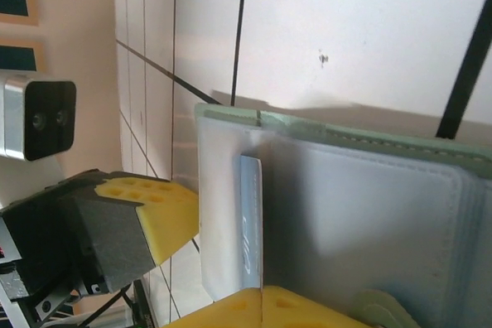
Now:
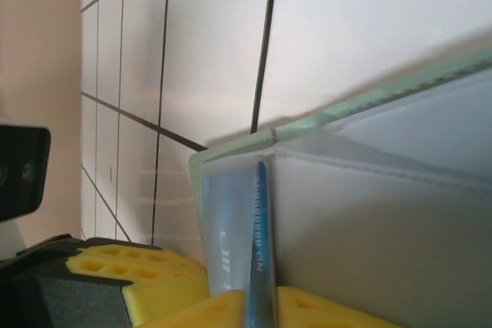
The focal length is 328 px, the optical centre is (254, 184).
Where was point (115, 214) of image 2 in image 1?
[146, 155]
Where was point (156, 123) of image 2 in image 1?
[171, 71]
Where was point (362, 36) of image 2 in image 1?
[299, 2]
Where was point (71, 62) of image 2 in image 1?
[106, 9]
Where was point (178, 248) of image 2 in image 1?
[188, 180]
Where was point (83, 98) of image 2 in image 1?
[117, 45]
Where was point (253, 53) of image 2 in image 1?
[233, 11]
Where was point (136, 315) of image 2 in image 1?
[147, 228]
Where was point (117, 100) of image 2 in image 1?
[143, 49]
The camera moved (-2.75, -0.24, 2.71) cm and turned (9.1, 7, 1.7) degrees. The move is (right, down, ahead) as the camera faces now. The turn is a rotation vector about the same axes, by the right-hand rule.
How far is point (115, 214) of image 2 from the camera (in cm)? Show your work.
In image 1: (146, 155)
Lens distortion: small
Without the rotation = (146, 155) rotated by (-9.1, -7, -1.7) degrees = (99, 211)
Parallax in x = 99 - 115 = -16 px
Pixels from centre = 99 - 254 = -155 px
Depth = (focal length * move right - pixels from centre * move ahead) / parallax = (328 * (-2.75) - (-155) * 2.71) / (-16) = (-902 - (-420.05)) / (-16) = -481.95 / (-16) = 30.1 cm
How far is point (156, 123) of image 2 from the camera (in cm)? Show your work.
In image 1: (171, 71)
Lens distortion: small
Without the rotation = (171, 71) rotated by (-9.1, -7, -1.7) degrees = (129, 127)
Parallax in x = 129 - 156 = -27 px
Pixels from centre = 129 - 254 = -125 px
Depth = (focal length * move right - pixels from centre * move ahead) / parallax = (328 * (-2.75) - (-125) * 2.71) / (-27) = (-902 - (-338.75)) / (-27) = -563.25 / (-27) = 20.9 cm
